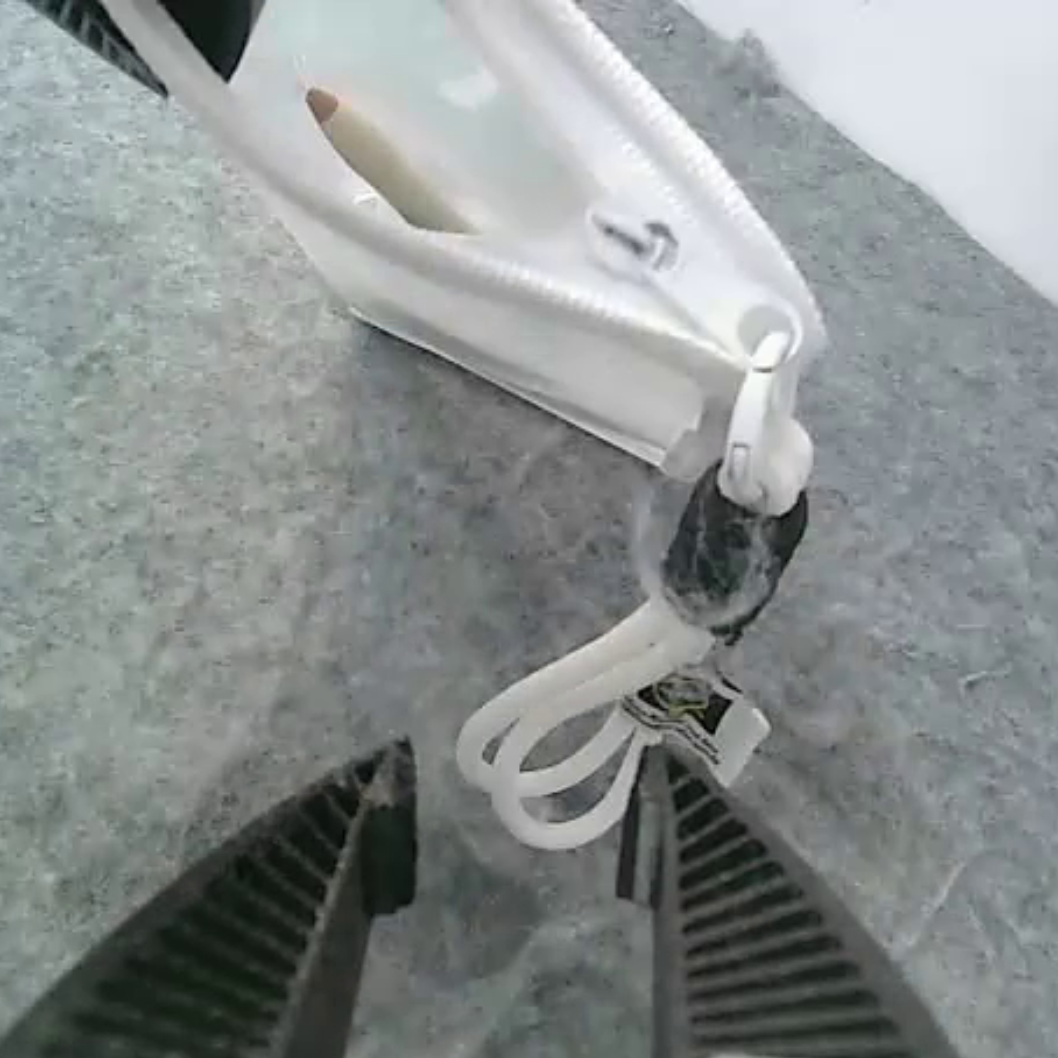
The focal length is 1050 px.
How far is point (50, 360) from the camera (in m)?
0.303
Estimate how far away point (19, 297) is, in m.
0.314
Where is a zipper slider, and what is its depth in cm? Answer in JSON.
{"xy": [753, 327], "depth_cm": 12.9}
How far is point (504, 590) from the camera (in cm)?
28.6
